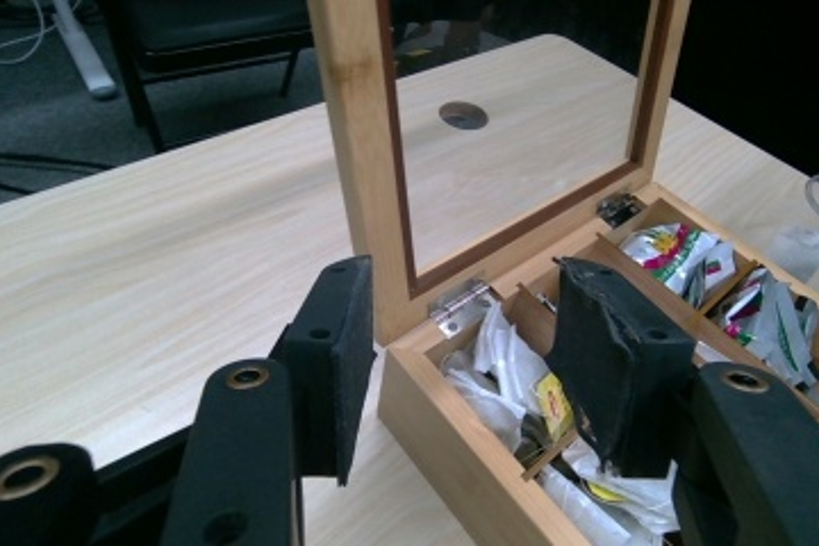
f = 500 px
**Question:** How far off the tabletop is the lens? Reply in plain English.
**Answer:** The camera is at 0.270 metres.

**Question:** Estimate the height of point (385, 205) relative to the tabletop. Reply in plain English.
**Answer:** Its height is 0.138 metres.

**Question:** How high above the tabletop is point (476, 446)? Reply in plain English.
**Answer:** It's 0.074 metres up.

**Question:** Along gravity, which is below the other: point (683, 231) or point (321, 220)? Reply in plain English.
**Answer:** Point (321, 220) is lower.

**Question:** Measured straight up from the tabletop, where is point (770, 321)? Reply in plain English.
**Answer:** It's 0.073 metres up.

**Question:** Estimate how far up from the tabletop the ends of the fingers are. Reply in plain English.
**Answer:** The tips are 0.180 metres up.

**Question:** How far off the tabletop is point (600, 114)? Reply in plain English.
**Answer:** Its height is 0.126 metres.

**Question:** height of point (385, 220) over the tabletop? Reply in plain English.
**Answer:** It's 0.132 metres up.

